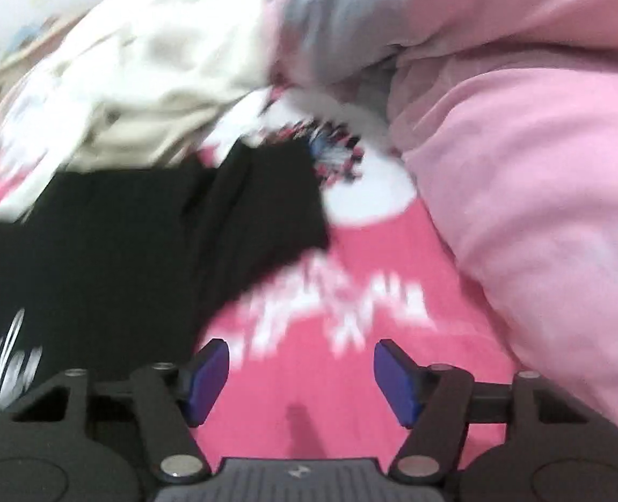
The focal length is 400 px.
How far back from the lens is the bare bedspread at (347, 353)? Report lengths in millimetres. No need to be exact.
238 mm
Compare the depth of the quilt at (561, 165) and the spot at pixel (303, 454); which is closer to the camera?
the quilt at (561, 165)
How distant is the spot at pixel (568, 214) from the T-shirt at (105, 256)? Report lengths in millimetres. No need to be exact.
339 mm
